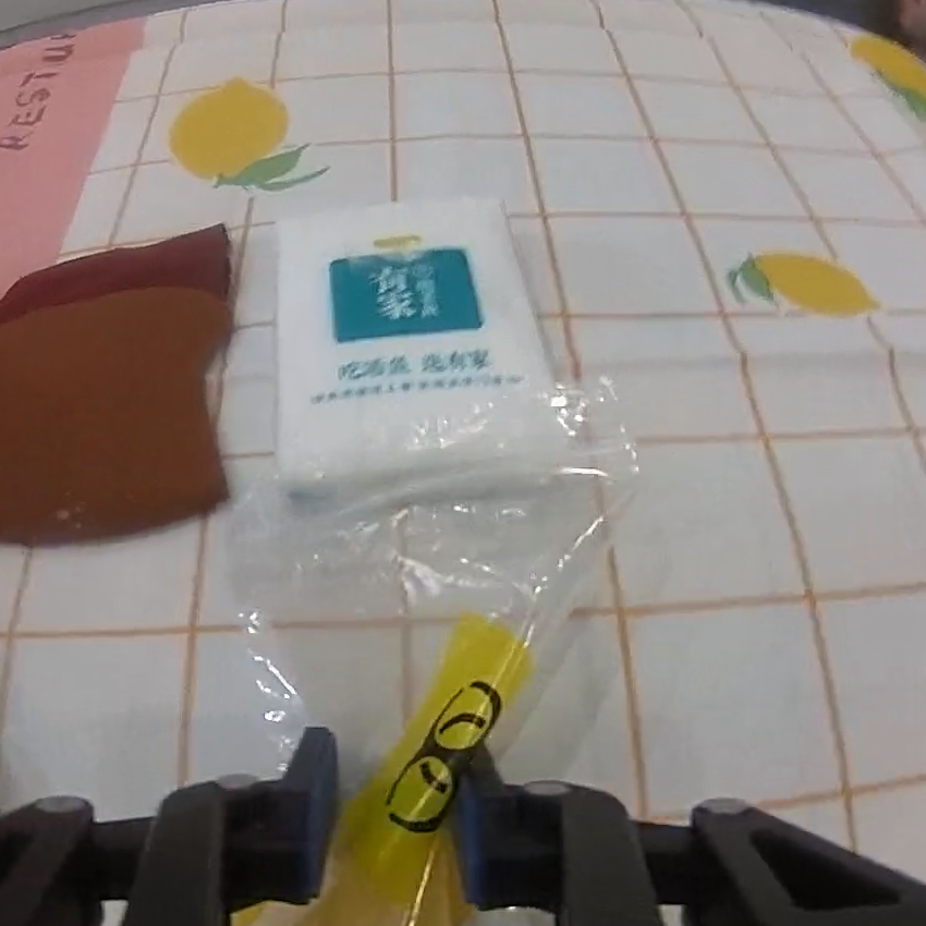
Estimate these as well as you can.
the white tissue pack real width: 68 millimetres
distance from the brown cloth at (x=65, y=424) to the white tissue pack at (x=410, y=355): 92 millimetres
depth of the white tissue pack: 200 millimetres
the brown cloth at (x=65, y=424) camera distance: 203 millimetres
